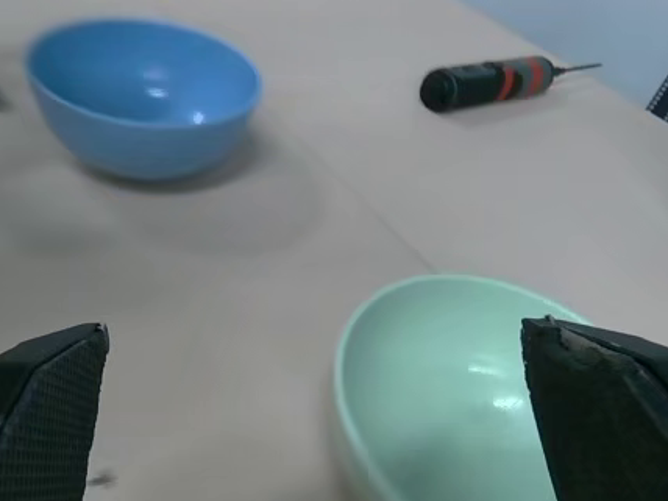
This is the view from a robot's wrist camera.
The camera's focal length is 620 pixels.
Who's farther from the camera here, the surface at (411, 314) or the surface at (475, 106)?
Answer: The surface at (475, 106) is the more distant one.
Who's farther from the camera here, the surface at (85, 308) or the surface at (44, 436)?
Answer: The surface at (85, 308) is the more distant one.
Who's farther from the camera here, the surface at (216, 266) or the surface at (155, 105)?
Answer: The surface at (155, 105) is the more distant one.
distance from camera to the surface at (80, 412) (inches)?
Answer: 3.3 inches from the camera.
